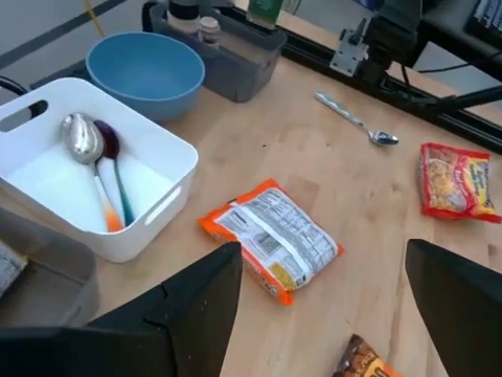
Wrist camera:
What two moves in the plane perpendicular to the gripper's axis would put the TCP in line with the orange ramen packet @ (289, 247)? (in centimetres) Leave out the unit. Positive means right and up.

(-1.2, -13.6)

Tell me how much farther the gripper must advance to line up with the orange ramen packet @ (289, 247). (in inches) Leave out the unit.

9.6

